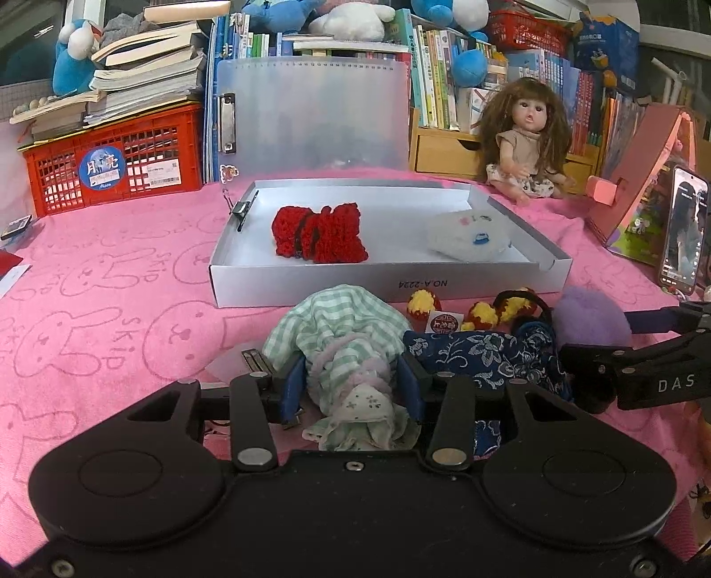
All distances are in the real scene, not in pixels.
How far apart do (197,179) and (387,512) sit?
53.7 cm

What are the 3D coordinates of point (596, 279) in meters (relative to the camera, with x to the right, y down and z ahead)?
(0.263, -0.001, 0.291)

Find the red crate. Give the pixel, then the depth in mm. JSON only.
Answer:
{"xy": [102, 171], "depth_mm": 423}

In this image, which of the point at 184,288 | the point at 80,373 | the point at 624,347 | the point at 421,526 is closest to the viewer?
the point at 421,526

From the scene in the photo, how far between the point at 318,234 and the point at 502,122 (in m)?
0.447

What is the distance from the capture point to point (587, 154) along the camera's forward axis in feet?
2.040

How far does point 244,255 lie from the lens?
0.922ft

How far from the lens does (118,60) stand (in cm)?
32.8

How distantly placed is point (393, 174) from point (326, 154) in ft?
0.378

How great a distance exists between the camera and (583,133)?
2.006 feet

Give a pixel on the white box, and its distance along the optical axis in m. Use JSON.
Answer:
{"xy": [391, 285], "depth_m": 0.229}

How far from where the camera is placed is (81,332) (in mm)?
184

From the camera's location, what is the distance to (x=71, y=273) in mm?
249

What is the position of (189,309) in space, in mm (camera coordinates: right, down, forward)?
(-120, 21, 219)

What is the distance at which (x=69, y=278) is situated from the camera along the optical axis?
243mm

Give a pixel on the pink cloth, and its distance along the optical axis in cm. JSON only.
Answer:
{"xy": [111, 311], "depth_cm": 20.8}

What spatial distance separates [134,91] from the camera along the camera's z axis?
0.368 m

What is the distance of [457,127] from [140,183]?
59.6 centimetres

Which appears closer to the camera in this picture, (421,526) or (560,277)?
(421,526)

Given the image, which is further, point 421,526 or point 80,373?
point 80,373
